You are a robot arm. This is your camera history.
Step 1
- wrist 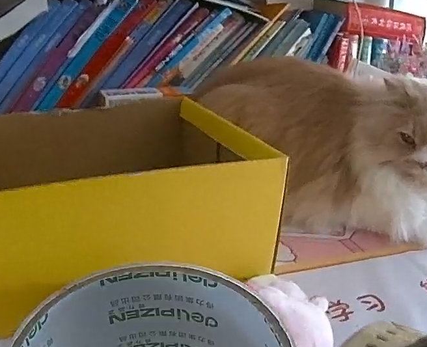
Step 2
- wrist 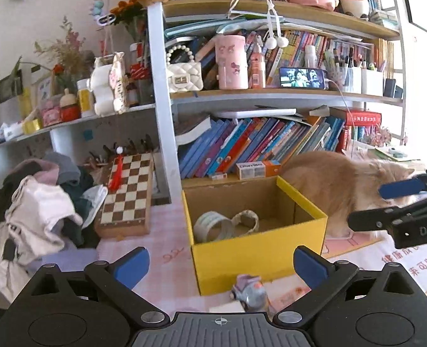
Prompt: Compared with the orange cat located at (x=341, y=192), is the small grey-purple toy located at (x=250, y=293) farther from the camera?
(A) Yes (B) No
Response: B

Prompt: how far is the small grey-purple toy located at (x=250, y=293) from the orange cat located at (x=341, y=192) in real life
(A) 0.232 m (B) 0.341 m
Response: B

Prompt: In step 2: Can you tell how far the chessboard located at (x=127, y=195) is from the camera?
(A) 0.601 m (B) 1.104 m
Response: A

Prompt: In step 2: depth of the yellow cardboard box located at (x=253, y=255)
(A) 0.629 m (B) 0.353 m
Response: B

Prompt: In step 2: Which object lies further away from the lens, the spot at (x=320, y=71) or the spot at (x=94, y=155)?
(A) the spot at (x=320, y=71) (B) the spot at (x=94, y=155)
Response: B

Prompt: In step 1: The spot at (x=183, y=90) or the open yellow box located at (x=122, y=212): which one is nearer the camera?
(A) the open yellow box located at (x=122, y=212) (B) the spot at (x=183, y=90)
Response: A

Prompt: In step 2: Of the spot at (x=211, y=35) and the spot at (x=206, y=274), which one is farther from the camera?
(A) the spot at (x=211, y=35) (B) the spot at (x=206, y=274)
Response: A

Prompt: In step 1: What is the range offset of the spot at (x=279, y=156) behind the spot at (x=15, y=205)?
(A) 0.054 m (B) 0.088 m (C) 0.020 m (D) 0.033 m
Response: B

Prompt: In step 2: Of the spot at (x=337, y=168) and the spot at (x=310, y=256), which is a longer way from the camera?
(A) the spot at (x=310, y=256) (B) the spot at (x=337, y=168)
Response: B

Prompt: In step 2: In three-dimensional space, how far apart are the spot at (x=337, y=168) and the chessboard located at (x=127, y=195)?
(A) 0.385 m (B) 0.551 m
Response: B

